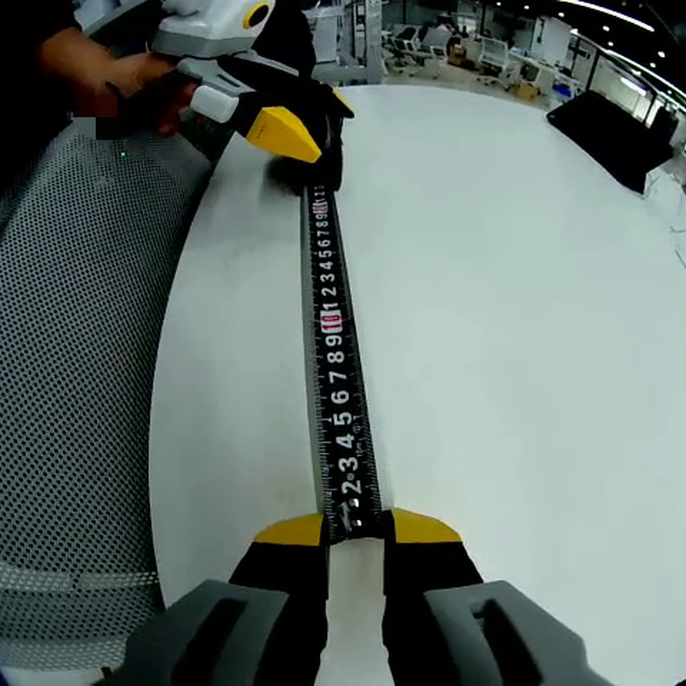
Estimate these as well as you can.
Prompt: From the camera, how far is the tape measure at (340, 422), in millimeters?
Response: 122

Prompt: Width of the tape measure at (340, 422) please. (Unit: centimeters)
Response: 2.3

